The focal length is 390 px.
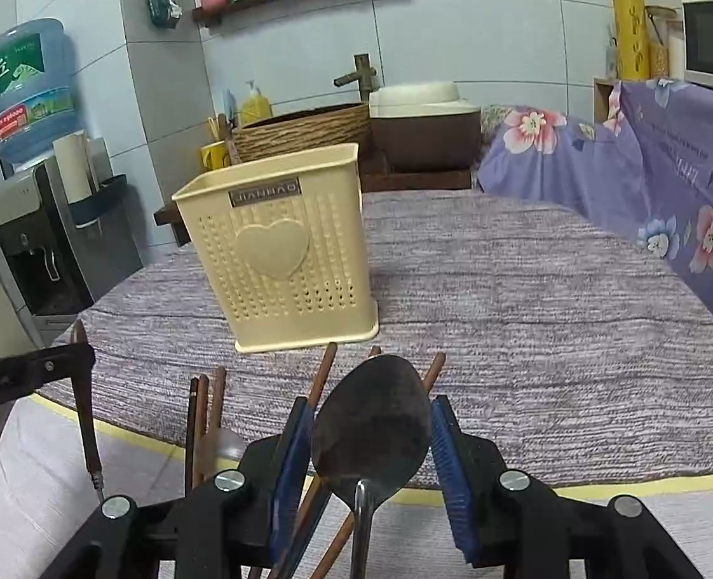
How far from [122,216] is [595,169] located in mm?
1238

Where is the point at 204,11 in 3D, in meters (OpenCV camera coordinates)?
(-0.505, -0.915, 0.969)

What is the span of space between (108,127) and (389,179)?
2.670 feet

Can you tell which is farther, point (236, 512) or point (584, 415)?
point (584, 415)

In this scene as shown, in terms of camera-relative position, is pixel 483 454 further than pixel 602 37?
No

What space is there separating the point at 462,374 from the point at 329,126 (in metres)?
0.712

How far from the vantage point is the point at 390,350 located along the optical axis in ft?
1.054

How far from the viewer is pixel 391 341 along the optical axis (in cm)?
33.0

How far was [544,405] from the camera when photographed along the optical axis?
23.9 centimetres

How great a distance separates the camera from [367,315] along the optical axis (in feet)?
1.090

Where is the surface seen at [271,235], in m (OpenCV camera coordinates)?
(-0.064, -0.040, 0.287)

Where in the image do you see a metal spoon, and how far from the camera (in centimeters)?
(371, 425), 11.2 centimeters

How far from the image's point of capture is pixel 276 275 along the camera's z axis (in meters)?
0.307

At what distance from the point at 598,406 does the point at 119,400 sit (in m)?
0.407

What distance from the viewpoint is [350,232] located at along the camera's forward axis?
0.943 ft

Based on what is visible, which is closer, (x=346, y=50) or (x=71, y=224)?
(x=71, y=224)

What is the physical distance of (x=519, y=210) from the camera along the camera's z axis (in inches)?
20.57

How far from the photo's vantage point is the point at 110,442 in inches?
10.52
